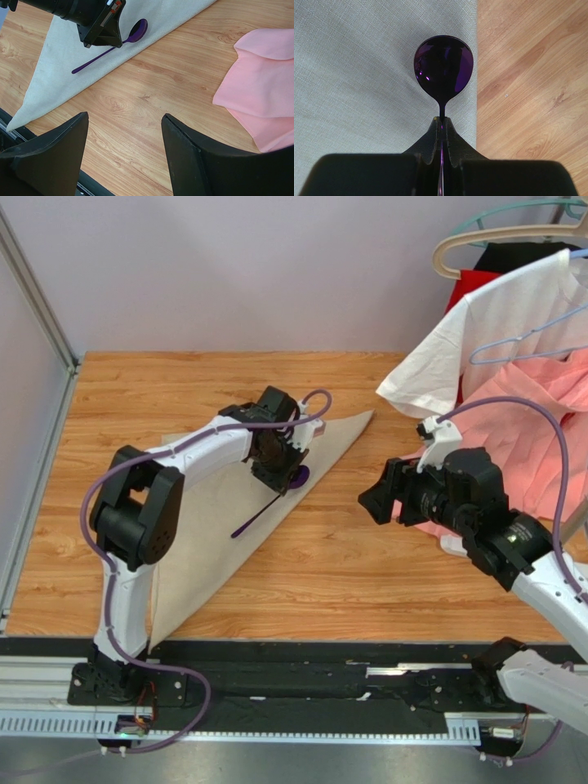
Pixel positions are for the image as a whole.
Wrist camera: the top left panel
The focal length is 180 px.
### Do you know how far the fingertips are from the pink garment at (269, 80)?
10.4 in.

